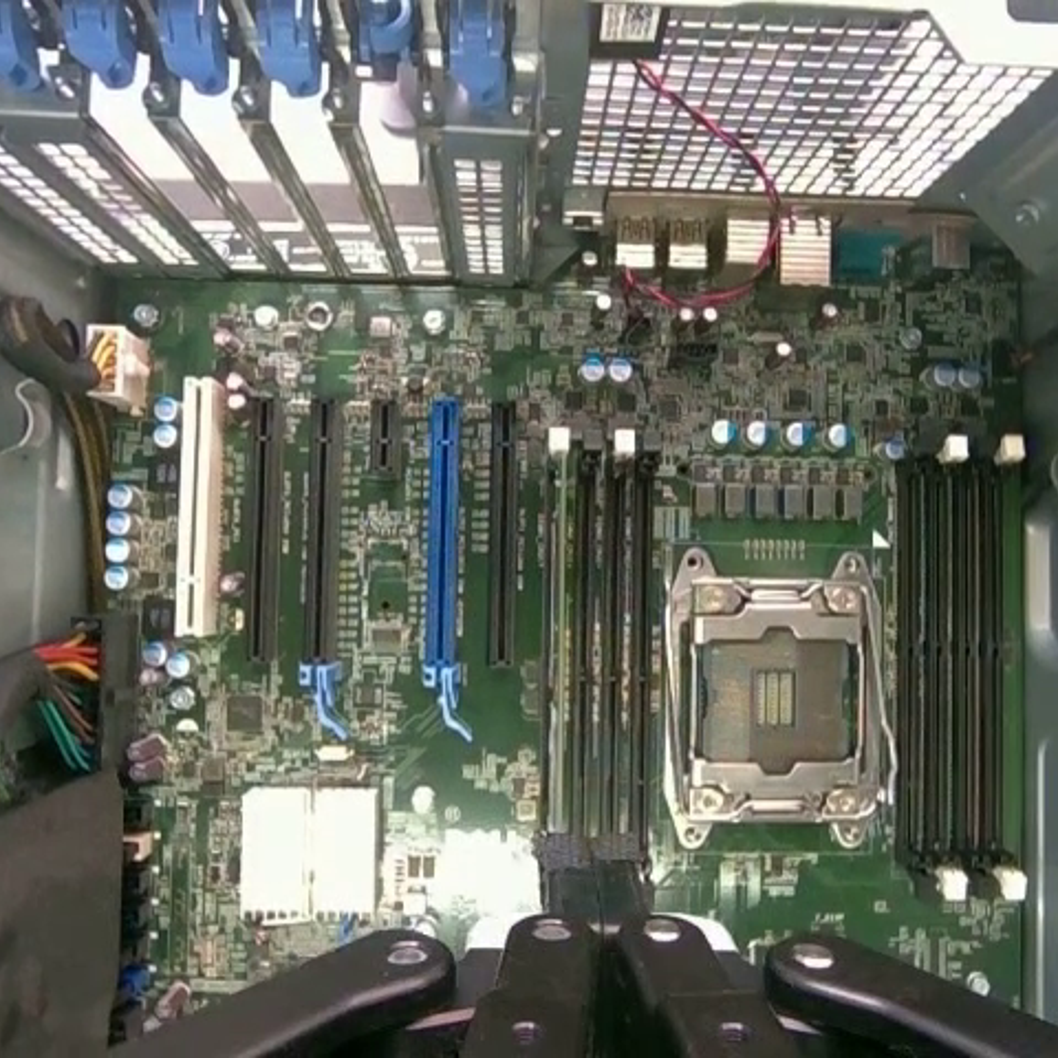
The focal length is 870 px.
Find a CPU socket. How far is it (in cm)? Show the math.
Location: (774, 704)
Endpoints: (779, 580), (779, 821)
Size in pixels = 821 - 580 = 241 px
Actual size ≈ 8.4 cm
Depth = focal length · actual size / size in pixels = 870 · 8.4 / 241 = 30.3 cm
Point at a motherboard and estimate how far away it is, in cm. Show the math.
Location: (494, 567)
Endpoints: (144, 634), (1019, 629)
Size in pixels = √((1019 - 144)² + (634 - 629)²) = 875 px
Actual size ≈ 31.1 cm
Depth = focal length · actual size / size in pixels = 870 · 31.1 / 875 = 30.9 cm
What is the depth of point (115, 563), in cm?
29.9
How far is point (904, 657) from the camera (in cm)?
30.8
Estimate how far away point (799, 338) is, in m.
0.316
